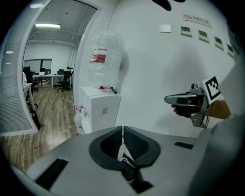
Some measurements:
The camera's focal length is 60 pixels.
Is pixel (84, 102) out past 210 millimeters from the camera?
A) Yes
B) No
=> A)
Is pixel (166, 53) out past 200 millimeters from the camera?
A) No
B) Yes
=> B)
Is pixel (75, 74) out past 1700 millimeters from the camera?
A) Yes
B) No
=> B)
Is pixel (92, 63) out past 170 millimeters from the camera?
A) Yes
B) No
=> A)
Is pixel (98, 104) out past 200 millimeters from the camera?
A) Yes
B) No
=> A)
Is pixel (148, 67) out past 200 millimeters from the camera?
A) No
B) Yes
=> B)
